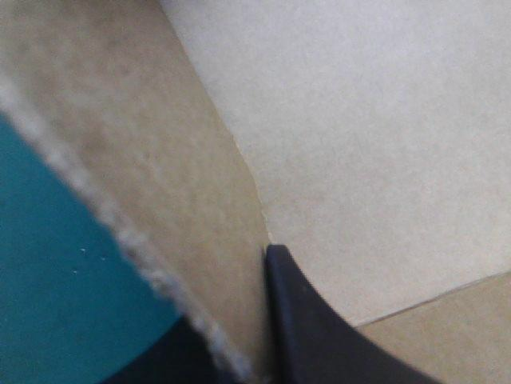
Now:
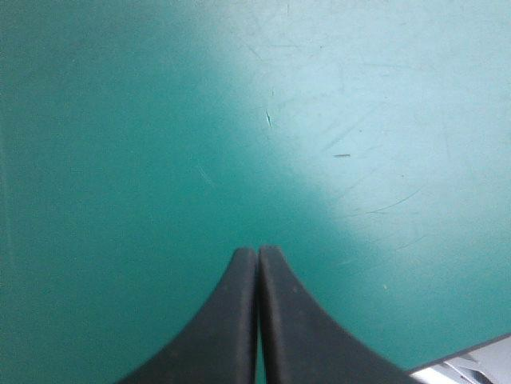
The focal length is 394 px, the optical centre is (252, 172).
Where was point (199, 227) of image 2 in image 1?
out of view
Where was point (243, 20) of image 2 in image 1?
out of view
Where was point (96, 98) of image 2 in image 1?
out of view
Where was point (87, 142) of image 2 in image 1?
out of view
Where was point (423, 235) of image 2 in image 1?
out of view
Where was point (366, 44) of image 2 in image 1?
out of view
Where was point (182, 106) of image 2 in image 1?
out of view
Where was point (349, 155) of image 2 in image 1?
out of view
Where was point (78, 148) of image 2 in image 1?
out of view
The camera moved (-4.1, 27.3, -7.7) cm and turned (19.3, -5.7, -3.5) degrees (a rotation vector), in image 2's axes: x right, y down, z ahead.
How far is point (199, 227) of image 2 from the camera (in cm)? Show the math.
Same point in image 1: out of view, so can't triangulate
Depth by eye ≈ 24.3 cm
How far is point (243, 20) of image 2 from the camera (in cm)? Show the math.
Same point in image 1: out of view, so can't triangulate
Depth by eye ≈ 24.6 cm
